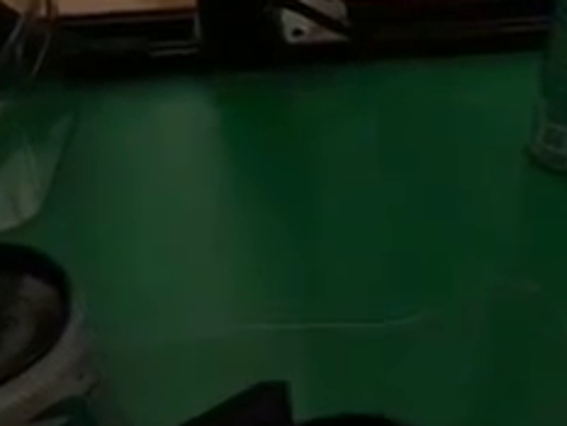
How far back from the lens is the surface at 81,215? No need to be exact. Roughly 51 cm.
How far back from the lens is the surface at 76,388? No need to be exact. Roughly 23 cm.
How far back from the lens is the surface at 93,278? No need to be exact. Roughly 46 cm.
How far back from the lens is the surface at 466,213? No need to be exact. Roughly 48 cm.
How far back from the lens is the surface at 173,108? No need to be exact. Roughly 60 cm.
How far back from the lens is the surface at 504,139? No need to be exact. Roughly 54 cm.
